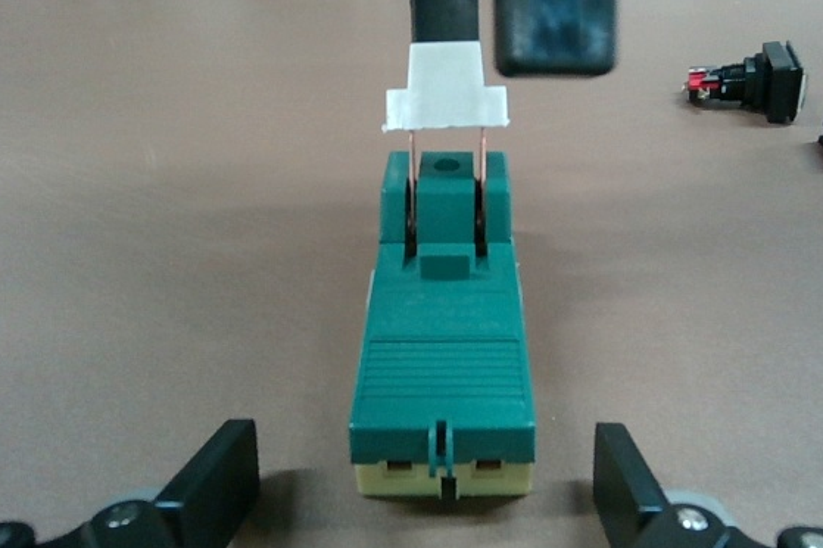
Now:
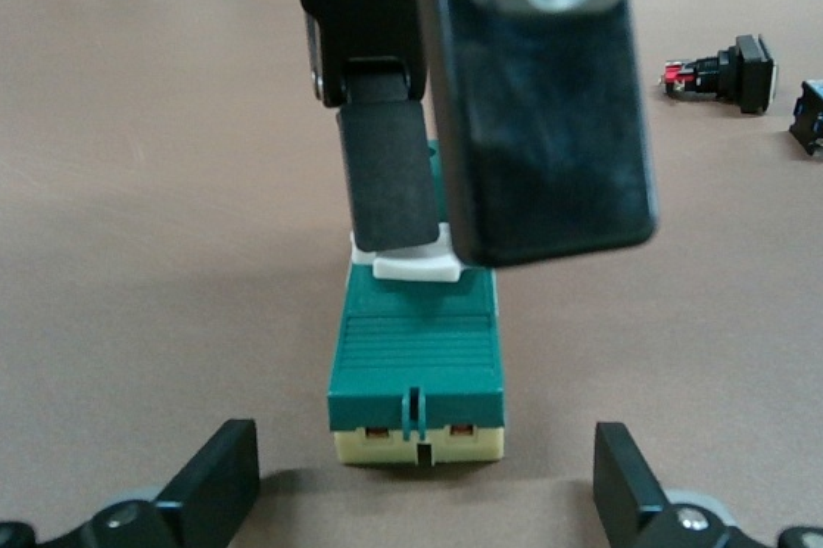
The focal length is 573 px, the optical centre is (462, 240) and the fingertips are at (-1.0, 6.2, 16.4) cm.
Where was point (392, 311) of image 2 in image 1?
[417, 335]
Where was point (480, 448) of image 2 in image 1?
[507, 483]
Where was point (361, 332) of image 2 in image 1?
[384, 357]
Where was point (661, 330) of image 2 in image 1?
[683, 344]
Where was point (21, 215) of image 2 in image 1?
[29, 220]
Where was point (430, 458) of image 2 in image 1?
[455, 492]
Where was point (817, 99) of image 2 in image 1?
out of view
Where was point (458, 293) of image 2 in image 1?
[486, 317]
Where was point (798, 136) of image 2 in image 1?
out of view
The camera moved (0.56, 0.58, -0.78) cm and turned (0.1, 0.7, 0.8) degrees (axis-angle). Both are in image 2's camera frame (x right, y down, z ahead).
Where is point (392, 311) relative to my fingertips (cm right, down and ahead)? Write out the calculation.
In image 1: (417, 335)
Lens distortion: small
Without the rotation = (417, 335) rotated by (-0.1, -0.7, -0.8) degrees = (411, 337)
Disparity in y = 337 - 311 = 26 px
Pixels from centre = 337 - 240 = 97 px
Depth = (focal length × move down - pixels from centre × move ahead) / disparity = (573 × 0.58 - 97 × (-0.78)) / 26 = (332.34 - (-75.66)) / 26 = 408 / 26 = 15.7 cm
Right of the camera = (x - centre x) × depth / focal length = (392 - 462) × 15.7 / 573 = -1.9 cm
Down from the camera = (y - centre y) × depth / focal length = (311 - 240) × 15.7 / 573 = 1.9 cm
Offset = (right, down, depth) - fingertips = (-1.9, 1.9, 15.7) - (-1.0, 6.2, 16.4) = (-0.9, -4.3, -0.7) cm
If I closed now, would that point be between the fingertips? no
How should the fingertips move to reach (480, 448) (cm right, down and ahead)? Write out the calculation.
In image 1: (507, 483)
Lens distortion: small
Without the rotation = (507, 483) rotated by (-0.1, -0.7, -0.8) degrees = (503, 483)
Disparity in y = 483 - 448 = 35 px
Pixels from centre = 483 - 240 = 243 px
Depth = (focal length × move down - pixels from centre × move ahead) / disparity = (573 × 0.58 - 243 × (-0.78)) / 35 = (332.34 - (-189.54)) / 35 = 521.88 / 35 = 14.9 cm
Right of the camera = (x - centre x) × depth / focal length = (480 - 462) × 14.9 / 573 = 0.5 cm
Down from the camera = (y - centre y) × depth / focal length = (448 - 240) × 14.9 / 573 = 5.4 cm
Offset = (right, down, depth) - fingertips = (0.5, 5.4, 14.9) - (-1.0, 6.2, 16.4) = (1.5, -0.8, -1.5) cm
If I closed now, would that point be between the fingertips? yes
